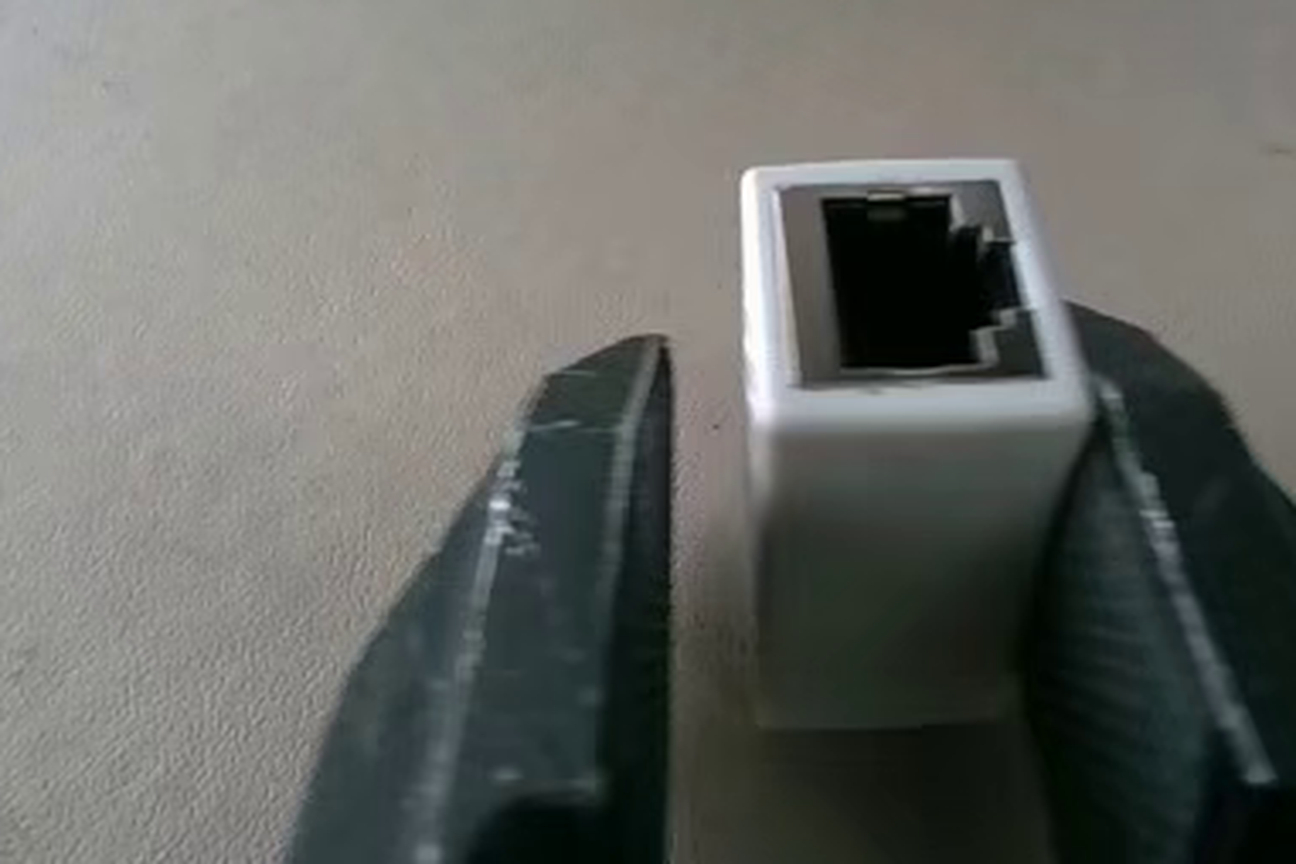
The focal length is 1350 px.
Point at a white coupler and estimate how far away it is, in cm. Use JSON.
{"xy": [906, 426], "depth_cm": 7.7}
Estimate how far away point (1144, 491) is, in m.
0.07
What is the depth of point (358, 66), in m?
0.14
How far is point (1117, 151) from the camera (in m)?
0.13
